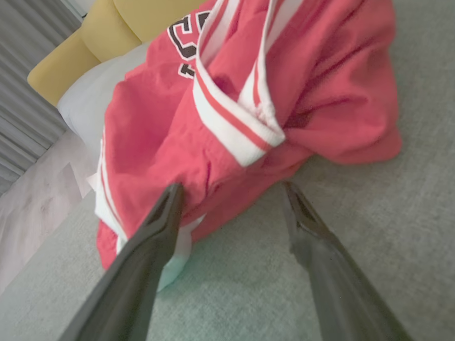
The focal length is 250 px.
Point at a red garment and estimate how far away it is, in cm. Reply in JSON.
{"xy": [261, 91], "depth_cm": 9.0}
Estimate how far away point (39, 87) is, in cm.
217.6
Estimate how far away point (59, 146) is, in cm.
267.6
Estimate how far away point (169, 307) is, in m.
0.123
